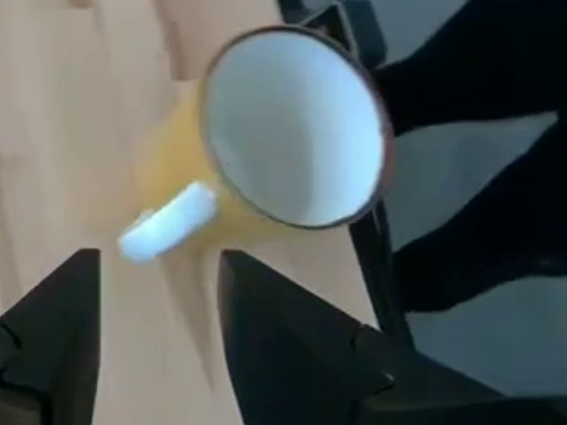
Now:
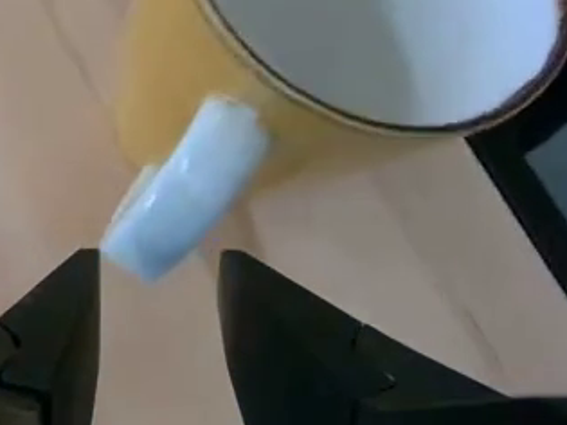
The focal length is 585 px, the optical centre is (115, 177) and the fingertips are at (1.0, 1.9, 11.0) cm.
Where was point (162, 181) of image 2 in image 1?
[155, 220]
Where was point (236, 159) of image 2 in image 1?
[197, 219]
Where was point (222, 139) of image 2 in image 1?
[193, 206]
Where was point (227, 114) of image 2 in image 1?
[200, 193]
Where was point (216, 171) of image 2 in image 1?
[185, 223]
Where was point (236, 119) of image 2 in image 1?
[204, 198]
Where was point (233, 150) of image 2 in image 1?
[197, 214]
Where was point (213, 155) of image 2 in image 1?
[186, 214]
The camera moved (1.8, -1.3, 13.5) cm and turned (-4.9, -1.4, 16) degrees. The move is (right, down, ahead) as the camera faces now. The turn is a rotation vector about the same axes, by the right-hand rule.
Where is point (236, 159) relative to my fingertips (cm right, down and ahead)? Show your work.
In image 1: (197, 219)
Lens distortion: small, but the shift is too small to rely on once the turn is undone
Depth by eye ≈ 13.8 cm
Right of the camera = (x - centre x) × depth / focal length = (236 - 115) × 13.8 / 585 = 2.9 cm
Down from the camera = (y - centre y) × depth / focal length = (159 - 177) × 13.8 / 585 = -0.4 cm
From the fingertips = (right, down, depth) - fingertips = (2.9, -0.4, 13.8) - (1.0, 1.9, 11.0) = (1.9, -2.3, 2.8) cm
Between the fingers? no
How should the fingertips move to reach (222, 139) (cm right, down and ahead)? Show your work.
In image 1: (193, 206)
Lens distortion: small, but the shift is too small to rely on once the turn is undone
Depth by eye ≈ 13.8 cm
Right of the camera = (x - centre x) × depth / focal length = (222 - 115) × 13.8 / 585 = 2.5 cm
Down from the camera = (y - centre y) × depth / focal length = (139 - 177) × 13.8 / 585 = -0.9 cm
From the fingertips = (right, down, depth) - fingertips = (2.5, -0.9, 13.8) - (1.0, 1.9, 11.0) = (1.5, -2.8, 2.8) cm
Between the fingers? no
